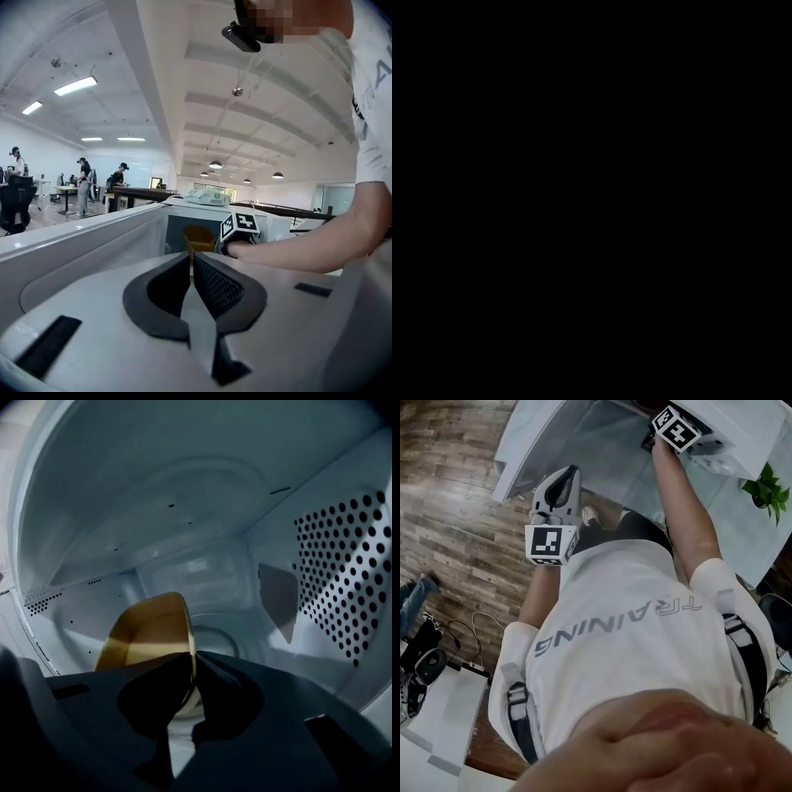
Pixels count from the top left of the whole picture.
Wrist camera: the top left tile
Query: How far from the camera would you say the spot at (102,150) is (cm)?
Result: Looks like 456.2 centimeters.
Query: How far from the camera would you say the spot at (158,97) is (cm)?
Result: Looks like 114.6 centimeters.
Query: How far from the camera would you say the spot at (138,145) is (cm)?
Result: Looks like 485.5 centimeters.
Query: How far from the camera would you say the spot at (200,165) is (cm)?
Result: Looks like 635.3 centimeters.
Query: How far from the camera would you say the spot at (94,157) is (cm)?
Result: Looks like 450.5 centimeters.
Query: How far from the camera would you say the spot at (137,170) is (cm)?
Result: Looks like 499.4 centimeters.
